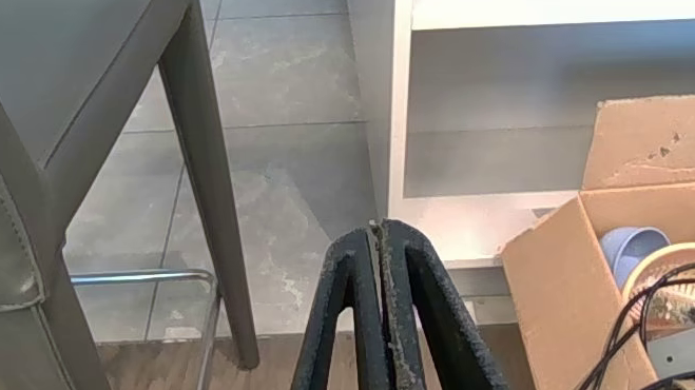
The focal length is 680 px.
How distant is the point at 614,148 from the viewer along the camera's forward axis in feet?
2.703

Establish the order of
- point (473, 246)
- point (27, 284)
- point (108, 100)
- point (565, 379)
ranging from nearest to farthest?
point (27, 284) → point (108, 100) → point (565, 379) → point (473, 246)

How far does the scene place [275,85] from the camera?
157.1cm

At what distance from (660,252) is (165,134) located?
995 millimetres

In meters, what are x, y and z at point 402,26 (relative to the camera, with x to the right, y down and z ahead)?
(0.056, -0.170, 0.720)

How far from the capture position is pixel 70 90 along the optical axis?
366 millimetres

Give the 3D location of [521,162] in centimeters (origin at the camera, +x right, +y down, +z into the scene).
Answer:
(27.7, -4.9, 110.6)

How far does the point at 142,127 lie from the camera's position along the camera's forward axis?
4.754 feet

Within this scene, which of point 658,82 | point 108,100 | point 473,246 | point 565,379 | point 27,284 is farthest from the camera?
point 658,82

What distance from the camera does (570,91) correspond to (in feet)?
3.803

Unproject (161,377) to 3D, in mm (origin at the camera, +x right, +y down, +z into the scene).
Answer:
(-255, 251, 906)

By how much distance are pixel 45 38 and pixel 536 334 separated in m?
0.581

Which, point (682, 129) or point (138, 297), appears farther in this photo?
point (138, 297)

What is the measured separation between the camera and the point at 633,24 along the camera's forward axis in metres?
1.099

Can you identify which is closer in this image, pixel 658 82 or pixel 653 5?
pixel 653 5

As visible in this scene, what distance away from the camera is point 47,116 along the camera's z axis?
1.123ft

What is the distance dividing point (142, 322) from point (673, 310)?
71.8 cm

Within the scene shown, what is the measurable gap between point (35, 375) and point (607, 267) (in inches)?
23.95

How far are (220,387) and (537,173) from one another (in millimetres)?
583

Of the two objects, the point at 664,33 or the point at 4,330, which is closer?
the point at 4,330

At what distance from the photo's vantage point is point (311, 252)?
1115 mm

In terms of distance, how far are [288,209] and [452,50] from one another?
382mm

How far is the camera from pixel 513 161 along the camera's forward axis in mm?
1112
